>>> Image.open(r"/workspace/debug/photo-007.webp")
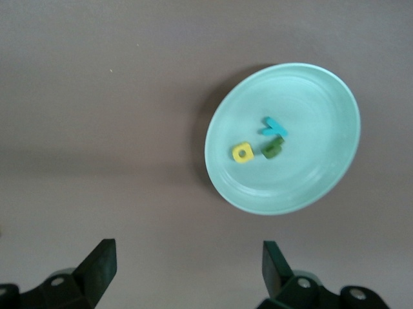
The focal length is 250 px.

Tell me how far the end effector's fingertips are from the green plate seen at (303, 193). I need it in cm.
Around 23.9 centimetres
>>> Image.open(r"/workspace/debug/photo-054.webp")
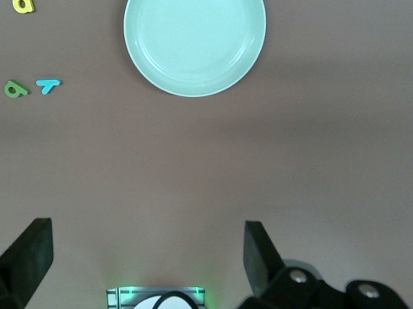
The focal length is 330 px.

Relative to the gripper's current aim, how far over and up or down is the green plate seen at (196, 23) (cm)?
Right 4.8 centimetres, then up 14.5 centimetres
